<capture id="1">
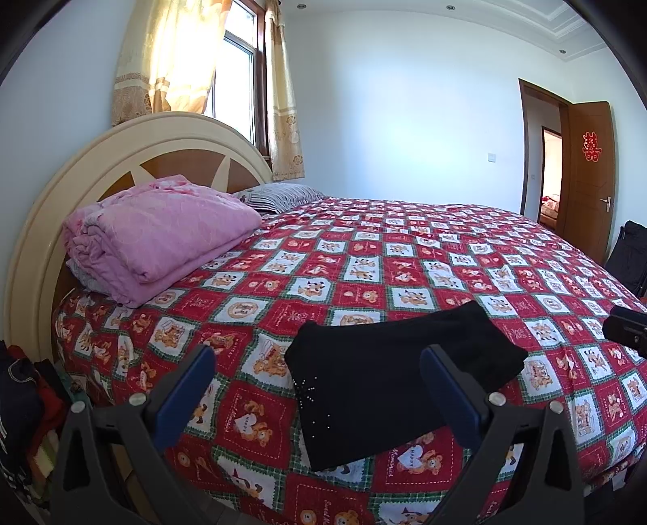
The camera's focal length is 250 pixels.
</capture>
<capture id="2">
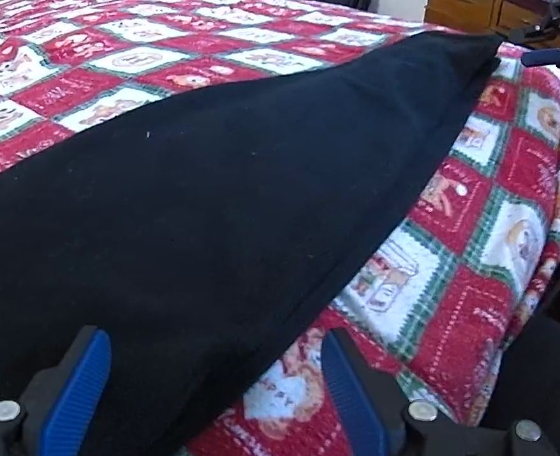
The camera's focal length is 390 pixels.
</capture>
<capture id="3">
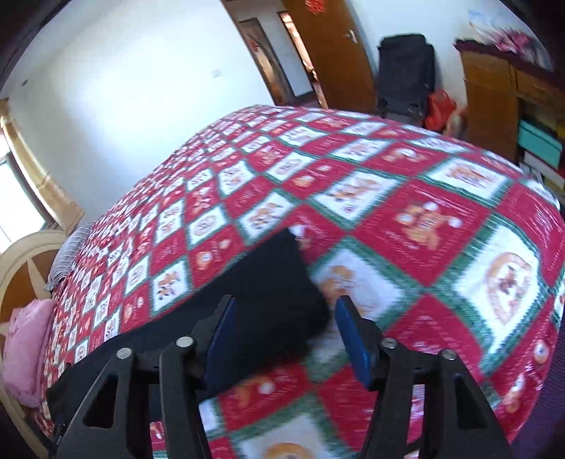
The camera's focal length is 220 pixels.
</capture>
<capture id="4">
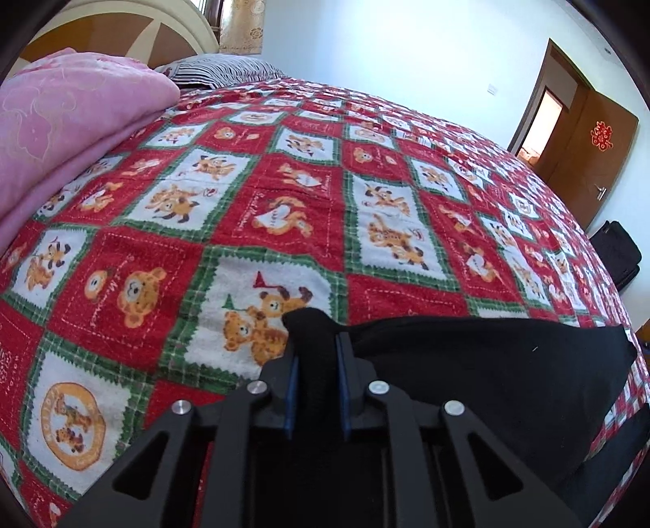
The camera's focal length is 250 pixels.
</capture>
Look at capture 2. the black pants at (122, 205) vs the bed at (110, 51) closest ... The black pants
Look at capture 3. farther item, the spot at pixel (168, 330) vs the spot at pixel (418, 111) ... The spot at pixel (418, 111)
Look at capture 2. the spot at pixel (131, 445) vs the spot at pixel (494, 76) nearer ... The spot at pixel (131, 445)
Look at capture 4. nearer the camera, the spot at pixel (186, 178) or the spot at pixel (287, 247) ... The spot at pixel (287, 247)
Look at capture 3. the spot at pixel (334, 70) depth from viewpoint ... 1.898 m
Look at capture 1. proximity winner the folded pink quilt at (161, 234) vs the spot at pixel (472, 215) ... The folded pink quilt at (161, 234)
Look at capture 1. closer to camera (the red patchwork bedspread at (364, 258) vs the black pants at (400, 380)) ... The black pants
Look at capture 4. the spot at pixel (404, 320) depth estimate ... 0.131 m
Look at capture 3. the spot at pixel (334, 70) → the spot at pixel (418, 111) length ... 1.268 m
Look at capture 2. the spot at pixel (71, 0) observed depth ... 0.763 m
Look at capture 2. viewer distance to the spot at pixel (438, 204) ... 0.236 m
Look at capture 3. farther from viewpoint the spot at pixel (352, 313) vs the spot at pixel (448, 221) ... The spot at pixel (448, 221)
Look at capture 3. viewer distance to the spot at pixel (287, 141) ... 0.496 m
